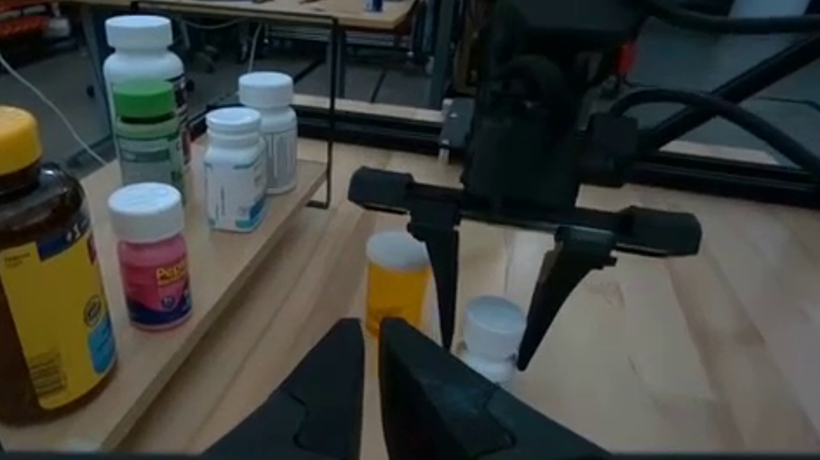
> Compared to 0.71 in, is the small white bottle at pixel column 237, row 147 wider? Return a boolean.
True
